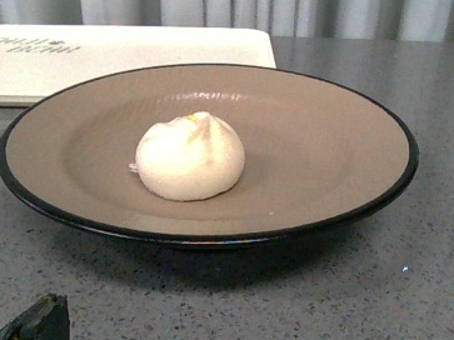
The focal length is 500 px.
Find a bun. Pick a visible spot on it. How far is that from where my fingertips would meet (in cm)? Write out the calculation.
Where the fingertips would meet: at (258, 310), depth ≈ 10.0 cm
Bun: at (190, 155), depth ≈ 24.7 cm
Ahead = object depth - fingertip depth = 24.7 - 10.0 = 14.7 cm
Right of the fingertips ≈ -2.2 cm
Down from the fingertips ≈ -4.4 cm
Straight-line distance = √(ahead² + right² + down²) = √(14.7² + (-2.2)² + (-4.4)²) = 15.5 cm
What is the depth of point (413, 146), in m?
0.260
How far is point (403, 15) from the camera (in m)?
0.683
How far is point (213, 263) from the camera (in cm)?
25.6
